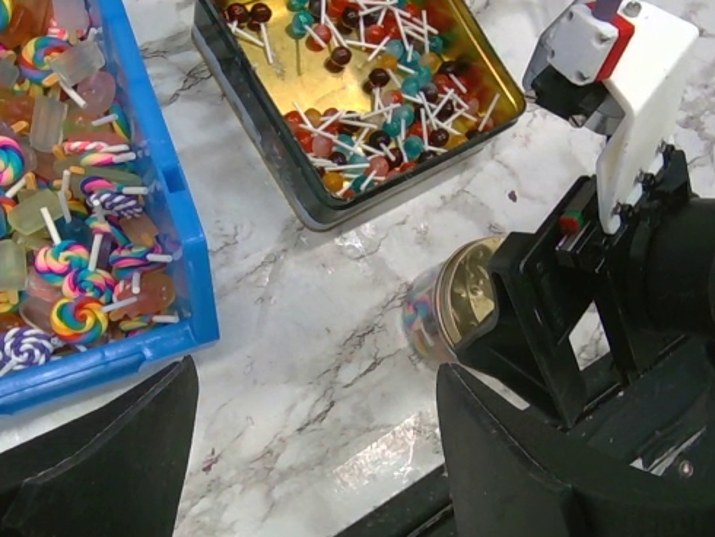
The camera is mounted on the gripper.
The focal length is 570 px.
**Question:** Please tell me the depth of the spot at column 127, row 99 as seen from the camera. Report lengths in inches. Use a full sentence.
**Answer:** The camera sees the spot at column 127, row 99 at a depth of 10.3 in.

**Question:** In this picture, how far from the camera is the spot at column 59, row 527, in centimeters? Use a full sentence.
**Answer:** The distance between the lens and the spot at column 59, row 527 is 7.4 cm.

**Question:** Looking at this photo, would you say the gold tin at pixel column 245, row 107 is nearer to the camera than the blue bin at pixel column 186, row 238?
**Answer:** No

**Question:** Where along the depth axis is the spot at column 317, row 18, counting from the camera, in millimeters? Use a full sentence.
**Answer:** From where the picture was taken, the spot at column 317, row 18 is about 425 mm away.

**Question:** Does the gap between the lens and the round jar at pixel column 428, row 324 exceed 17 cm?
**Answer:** Yes

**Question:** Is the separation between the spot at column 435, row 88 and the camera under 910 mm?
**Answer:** Yes

